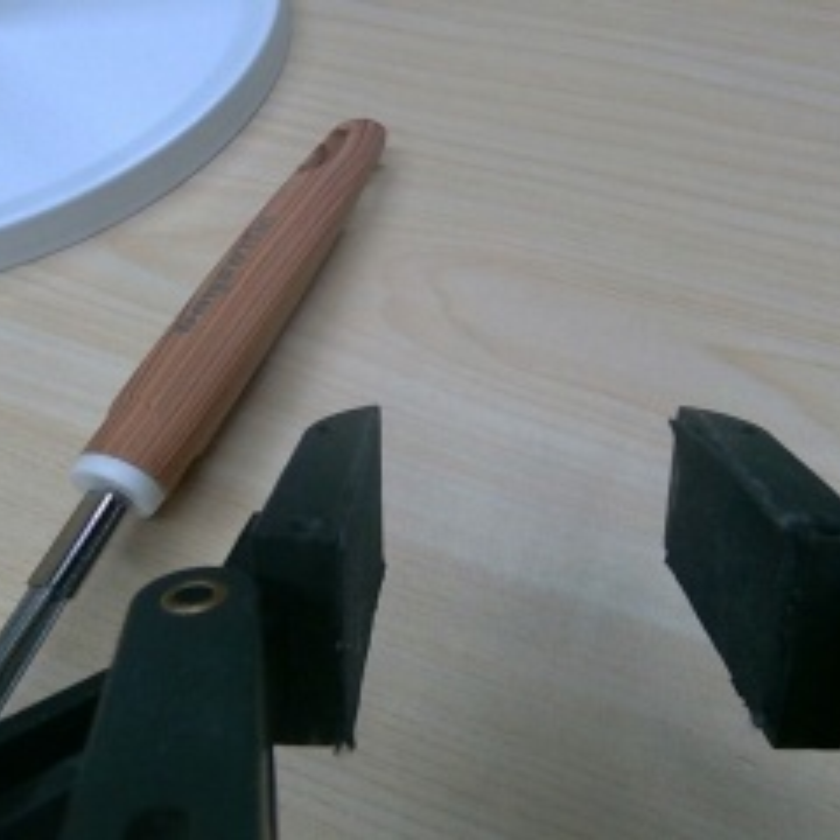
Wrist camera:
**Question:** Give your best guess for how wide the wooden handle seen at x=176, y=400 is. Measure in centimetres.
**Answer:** 1.9cm

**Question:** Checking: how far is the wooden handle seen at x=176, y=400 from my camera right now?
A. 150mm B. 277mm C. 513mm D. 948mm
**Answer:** A

